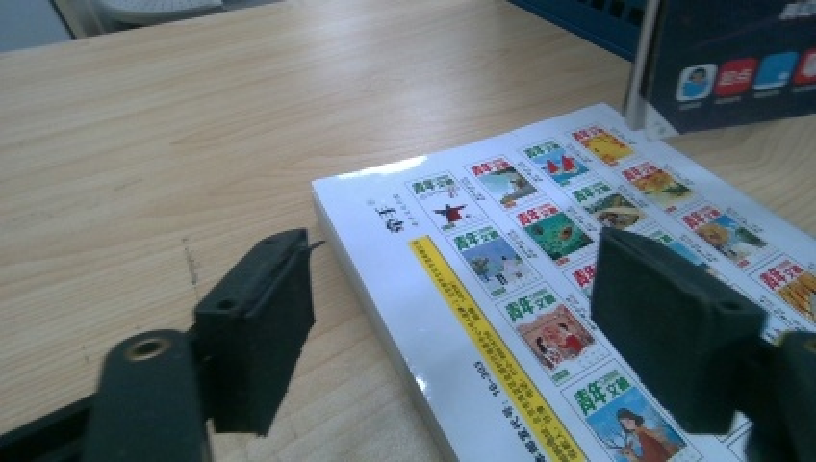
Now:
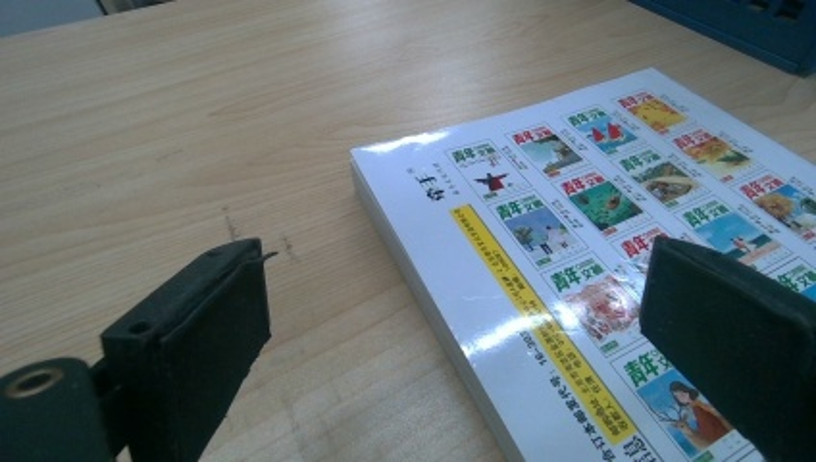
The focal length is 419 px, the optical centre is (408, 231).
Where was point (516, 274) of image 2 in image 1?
[472, 305]
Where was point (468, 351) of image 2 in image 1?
[423, 383]
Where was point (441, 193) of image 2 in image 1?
[400, 224]
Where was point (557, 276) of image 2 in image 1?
[510, 306]
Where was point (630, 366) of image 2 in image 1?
[579, 395]
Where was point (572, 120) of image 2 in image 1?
[528, 152]
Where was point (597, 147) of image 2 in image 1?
[551, 178]
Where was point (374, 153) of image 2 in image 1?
[335, 184]
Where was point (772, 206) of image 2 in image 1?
[711, 235]
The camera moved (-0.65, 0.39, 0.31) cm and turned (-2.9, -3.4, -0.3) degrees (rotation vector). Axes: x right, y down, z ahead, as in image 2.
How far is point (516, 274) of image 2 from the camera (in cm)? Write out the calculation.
Match in image 1: (472, 305)
Lens distortion: small
Corrected for the turn = (472, 305) rotated by (2.9, 3.4, 0.3) degrees = (497, 284)
Shift in x = 497 - 516 = -19 px
Pixels from centre = 497 - 408 = 89 px
Depth = (focal length * move right - pixels from centre * move ahead) / shift = (419 * (-0.65) - 89 * 0.31) / (-19) = (-272.35 - 27.59) / (-19) = -299.94 / (-19) = 15.8 cm
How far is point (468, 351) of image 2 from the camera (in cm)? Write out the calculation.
Match in image 1: (423, 383)
Lens distortion: small
Corrected for the turn = (423, 383) rotated by (2.9, 3.4, 0.3) degrees = (447, 360)
Shift in x = 447 - 468 = -21 px
Pixels from centre = 447 - 408 = 39 px
Depth = (focal length * move right - pixels from centre * move ahead) / shift = (419 * (-0.65) - 39 * 0.31) / (-21) = (-272.35 - 12.09) / (-21) = -284.44 / (-21) = 13.5 cm
